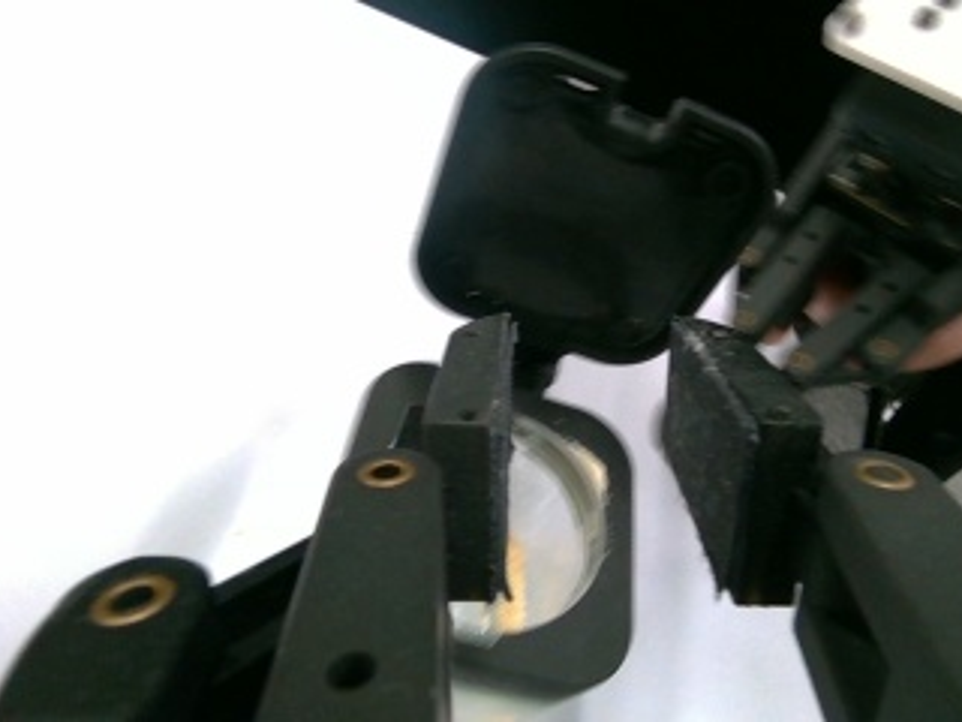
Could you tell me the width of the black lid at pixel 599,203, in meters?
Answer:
0.070
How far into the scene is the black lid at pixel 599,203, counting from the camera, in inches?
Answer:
5.8
